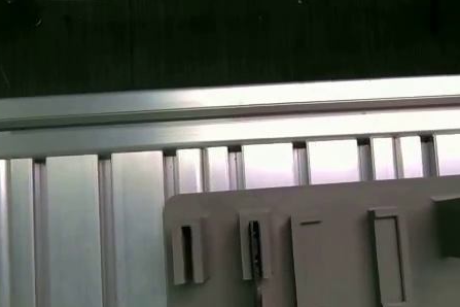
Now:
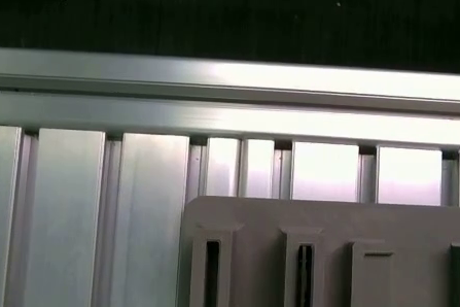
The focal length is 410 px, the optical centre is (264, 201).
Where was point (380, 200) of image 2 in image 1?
[312, 182]
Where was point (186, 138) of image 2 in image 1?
[160, 152]
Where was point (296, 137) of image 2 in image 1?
[244, 141]
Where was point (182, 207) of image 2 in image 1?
[163, 204]
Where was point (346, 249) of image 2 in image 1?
[288, 222]
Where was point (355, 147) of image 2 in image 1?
[290, 144]
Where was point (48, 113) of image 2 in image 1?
[51, 145]
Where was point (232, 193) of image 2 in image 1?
[199, 189]
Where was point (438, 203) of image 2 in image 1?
[358, 179]
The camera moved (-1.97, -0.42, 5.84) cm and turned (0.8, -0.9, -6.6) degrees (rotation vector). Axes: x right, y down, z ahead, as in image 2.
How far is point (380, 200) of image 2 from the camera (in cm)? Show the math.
Match in image 1: (312, 182)
Lens distortion: small
Without the rotation = (312, 182) rotated by (-0.8, 0.9, 6.6) degrees = (320, 194)
Parallax in x = 320 - 380 = -60 px
Pixels from centre = 320 - 264 = 56 px
Depth = (focal length * move right - pixels from centre * move ahead) / parallax = (410 * (-1.97) - 56 * 5.84) / (-60) = (-807.7 - 327.04) / (-60) = -1134.74 / (-60) = 18.9 cm
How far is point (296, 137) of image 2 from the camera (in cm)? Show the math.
Match in image 1: (244, 141)
Lens distortion: small
Without the rotation = (244, 141) rotated by (-0.8, 0.9, 6.6) degrees = (257, 145)
Parallax in x = 257 - 296 = -39 px
Pixels from centre = 257 - 264 = -7 px
Depth = (focal length * move right - pixels from centre * move ahead) / parallax = (410 * (-1.97) - (-7) * 5.84) / (-39) = (-807.7 - (-40.88)) / (-39) = -766.82 / (-39) = 19.7 cm
